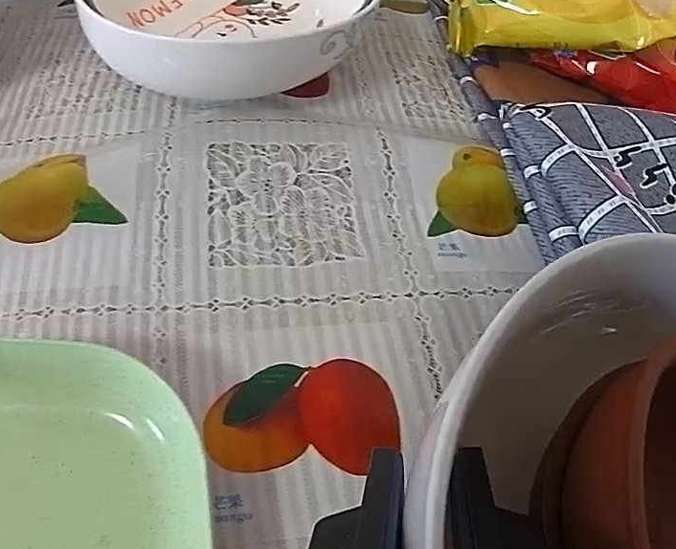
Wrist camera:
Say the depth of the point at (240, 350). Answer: 10.1 in
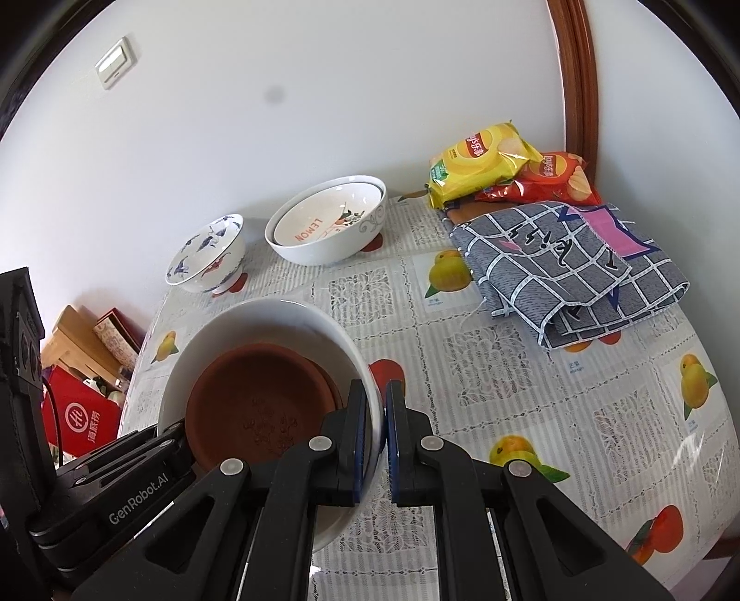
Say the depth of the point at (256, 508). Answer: 2.5 in
